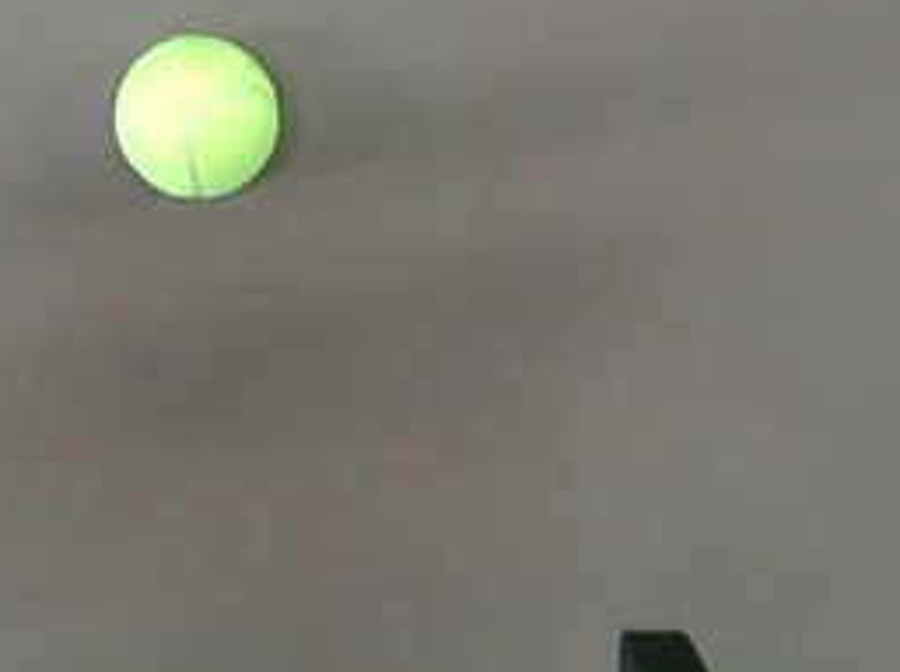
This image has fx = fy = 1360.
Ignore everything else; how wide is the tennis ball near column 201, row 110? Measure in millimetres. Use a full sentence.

From the image, the width of the tennis ball near column 201, row 110 is estimated at 65mm.

